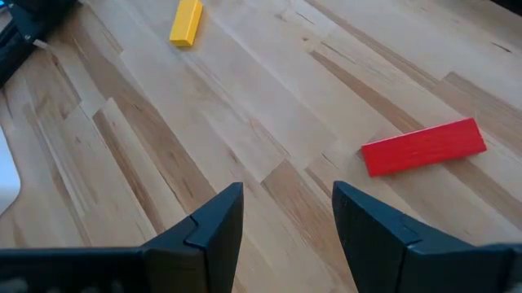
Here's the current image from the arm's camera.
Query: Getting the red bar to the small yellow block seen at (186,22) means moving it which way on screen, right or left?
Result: left
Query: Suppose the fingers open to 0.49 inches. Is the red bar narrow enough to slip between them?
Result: No.
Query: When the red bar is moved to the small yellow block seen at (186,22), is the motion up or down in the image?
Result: up
